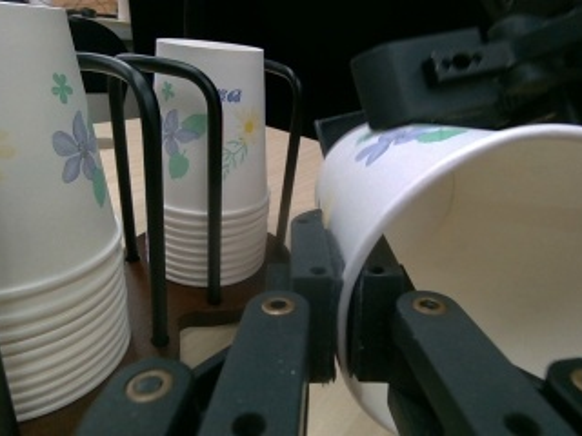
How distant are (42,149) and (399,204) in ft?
0.342

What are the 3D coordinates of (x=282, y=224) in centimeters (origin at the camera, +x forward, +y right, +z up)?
(25.5, -0.5, -0.4)

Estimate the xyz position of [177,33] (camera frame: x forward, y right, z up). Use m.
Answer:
(1.115, -0.322, 0.524)

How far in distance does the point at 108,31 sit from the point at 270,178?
0.763 m

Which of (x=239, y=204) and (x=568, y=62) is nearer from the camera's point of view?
(x=568, y=62)

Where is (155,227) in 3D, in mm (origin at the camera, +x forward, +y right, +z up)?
(155, -53, -4)

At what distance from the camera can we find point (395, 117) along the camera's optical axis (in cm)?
11.3

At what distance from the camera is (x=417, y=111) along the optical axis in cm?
11.5

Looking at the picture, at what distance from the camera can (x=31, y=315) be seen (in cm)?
12.5

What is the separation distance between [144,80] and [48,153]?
41mm

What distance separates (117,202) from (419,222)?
0.257 metres

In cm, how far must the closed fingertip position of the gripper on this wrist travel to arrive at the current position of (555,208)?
7.0

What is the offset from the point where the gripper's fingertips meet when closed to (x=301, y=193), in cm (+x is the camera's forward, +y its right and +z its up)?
(28.3, 0.0, 3.2)

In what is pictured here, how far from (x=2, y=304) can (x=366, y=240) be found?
115 millimetres

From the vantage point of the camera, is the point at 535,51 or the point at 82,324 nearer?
the point at 535,51

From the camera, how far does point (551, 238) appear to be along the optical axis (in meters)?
0.123

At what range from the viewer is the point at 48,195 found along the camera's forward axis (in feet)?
0.394

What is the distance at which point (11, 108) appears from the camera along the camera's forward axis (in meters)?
0.108

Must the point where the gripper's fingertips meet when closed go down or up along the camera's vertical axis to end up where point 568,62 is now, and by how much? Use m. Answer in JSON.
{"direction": "up", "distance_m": 0.054}

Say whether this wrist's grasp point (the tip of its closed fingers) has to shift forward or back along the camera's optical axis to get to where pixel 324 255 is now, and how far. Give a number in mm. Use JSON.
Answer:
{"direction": "back", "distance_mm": 28}

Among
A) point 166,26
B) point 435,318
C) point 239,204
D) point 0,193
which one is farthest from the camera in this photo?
point 166,26

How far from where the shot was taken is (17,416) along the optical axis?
13.9cm

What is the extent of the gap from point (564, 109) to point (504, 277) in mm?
63

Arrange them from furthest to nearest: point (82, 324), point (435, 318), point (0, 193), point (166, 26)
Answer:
point (166, 26) → point (82, 324) → point (0, 193) → point (435, 318)

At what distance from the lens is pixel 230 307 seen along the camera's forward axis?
0.698 feet

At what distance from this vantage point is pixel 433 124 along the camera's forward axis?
117 mm

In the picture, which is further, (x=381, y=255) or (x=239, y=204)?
(x=239, y=204)
